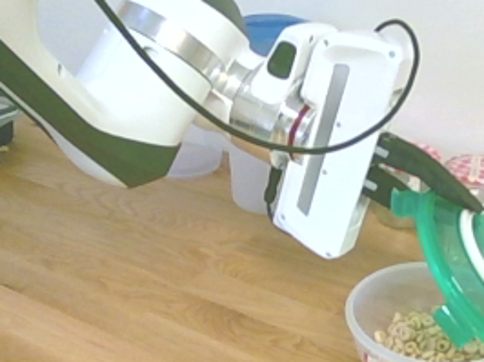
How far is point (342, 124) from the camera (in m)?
0.588
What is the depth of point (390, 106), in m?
0.592
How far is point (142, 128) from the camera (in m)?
0.540
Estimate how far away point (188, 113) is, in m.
0.566
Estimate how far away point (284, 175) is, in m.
0.636
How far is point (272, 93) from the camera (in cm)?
59.0
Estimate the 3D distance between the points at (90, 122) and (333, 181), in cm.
20.7
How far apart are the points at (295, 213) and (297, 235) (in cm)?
2.1
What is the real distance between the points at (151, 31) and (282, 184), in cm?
17.7
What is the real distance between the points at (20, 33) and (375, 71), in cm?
25.9
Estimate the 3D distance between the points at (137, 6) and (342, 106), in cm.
17.7
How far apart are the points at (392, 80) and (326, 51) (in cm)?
5.8
